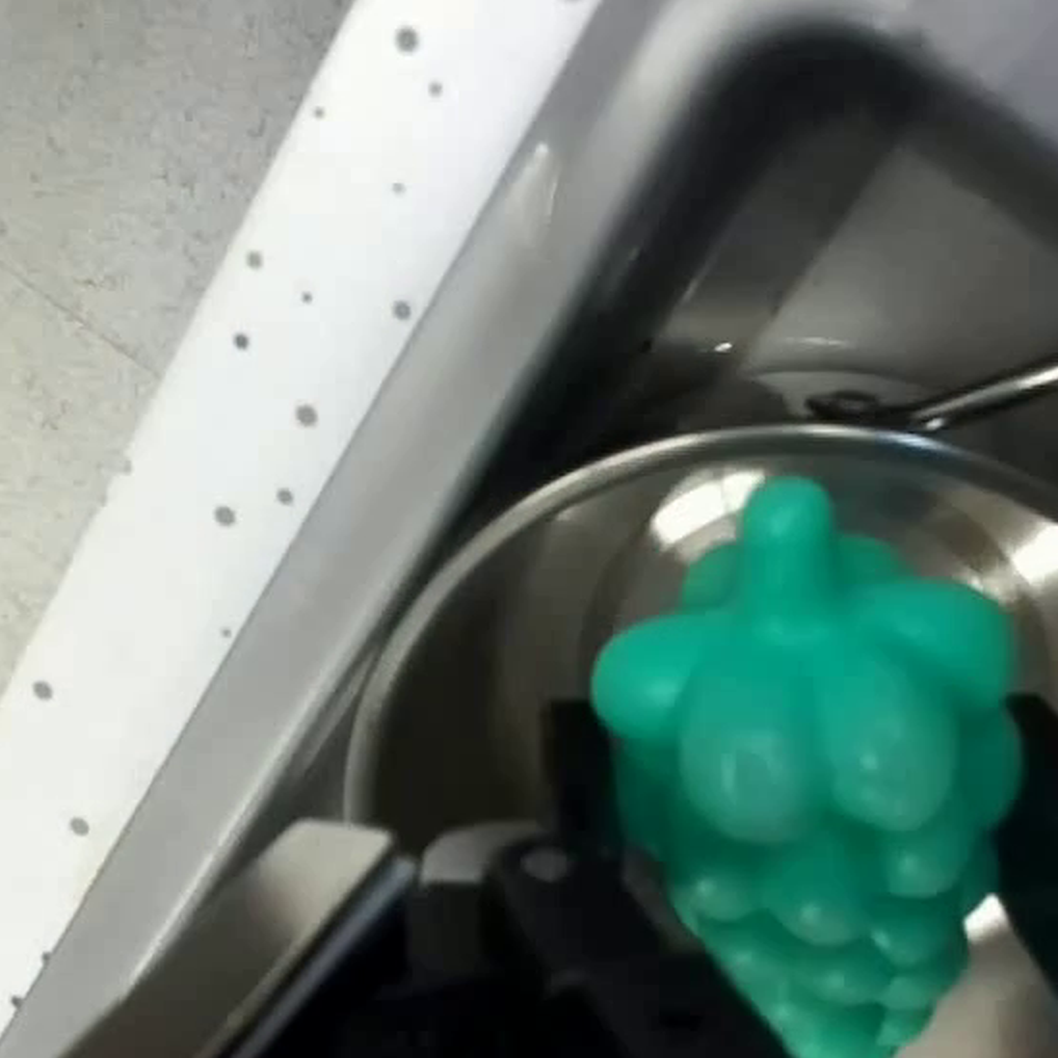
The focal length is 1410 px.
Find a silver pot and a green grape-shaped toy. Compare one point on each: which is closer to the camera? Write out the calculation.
Silver pot: at (571, 565), depth ≈ 19.1 cm
Green grape-shaped toy: at (802, 700), depth ≈ 14.3 cm
Comparison: 14.3 < 19.1
Answer: green grape-shaped toy
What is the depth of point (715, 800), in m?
0.141
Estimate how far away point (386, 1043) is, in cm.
10.8
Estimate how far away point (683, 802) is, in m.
0.147
